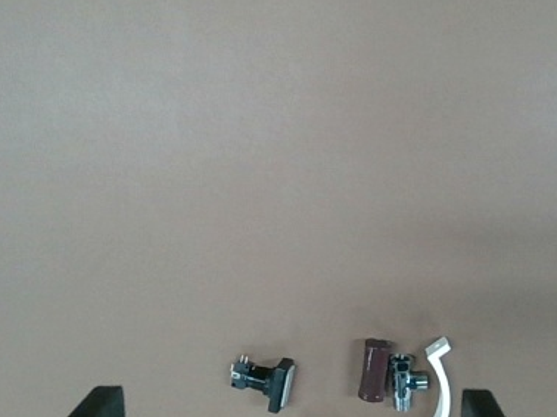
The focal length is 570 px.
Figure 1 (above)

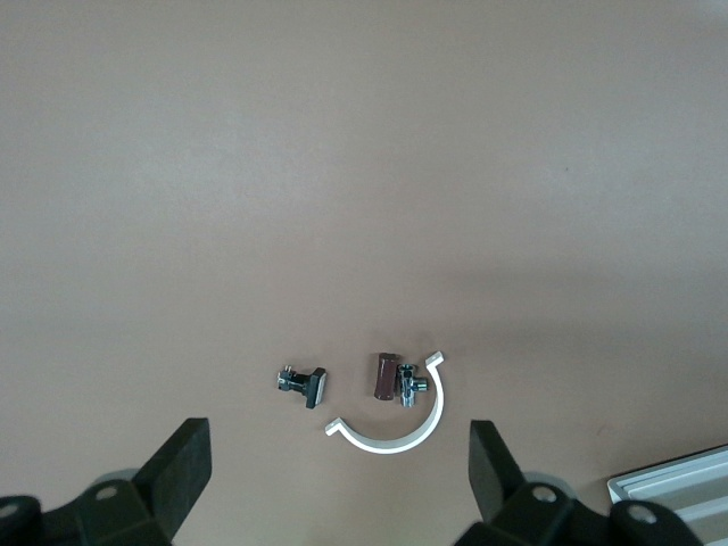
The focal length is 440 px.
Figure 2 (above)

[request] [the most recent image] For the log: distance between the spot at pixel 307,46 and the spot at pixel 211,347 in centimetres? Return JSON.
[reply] {"estimate_cm": 43.1}
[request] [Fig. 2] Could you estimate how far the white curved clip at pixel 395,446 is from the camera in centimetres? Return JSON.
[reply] {"estimate_cm": 63.2}
